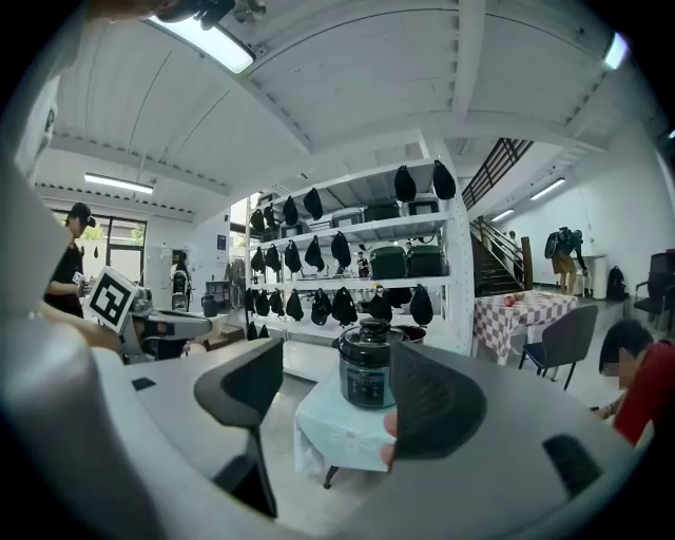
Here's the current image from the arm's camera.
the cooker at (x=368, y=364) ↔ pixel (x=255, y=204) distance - 196.9 centimeters
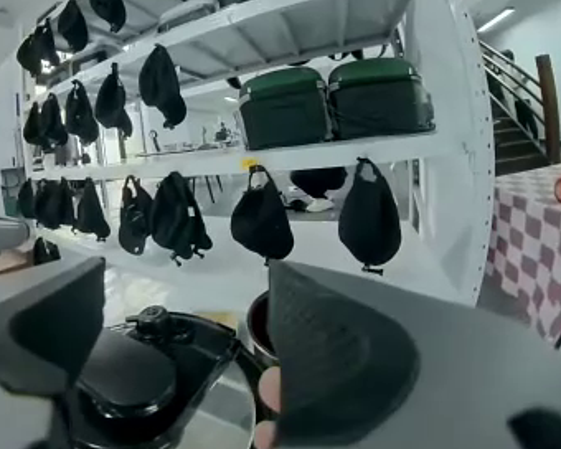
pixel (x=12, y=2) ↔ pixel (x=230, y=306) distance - 337.0 centimeters
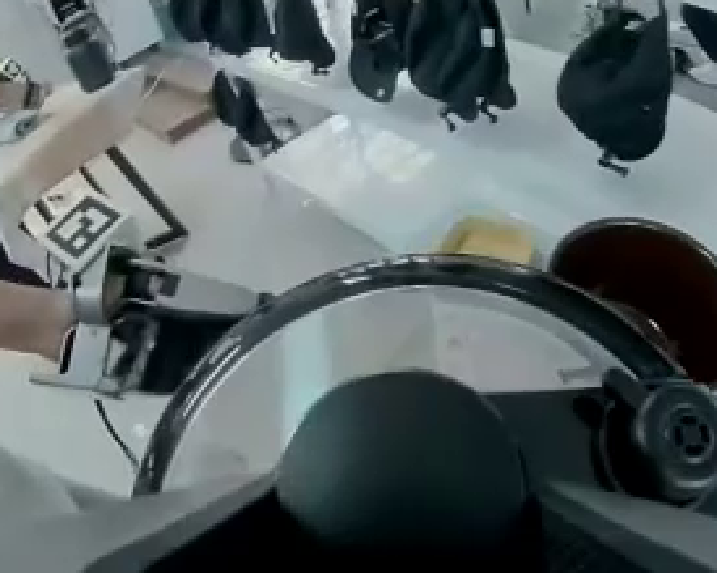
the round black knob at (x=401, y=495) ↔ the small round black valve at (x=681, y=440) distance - 9.0 centimeters
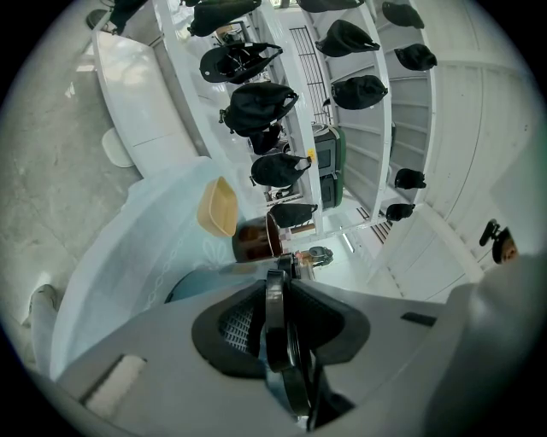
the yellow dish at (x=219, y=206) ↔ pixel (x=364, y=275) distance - 493.1 centimeters
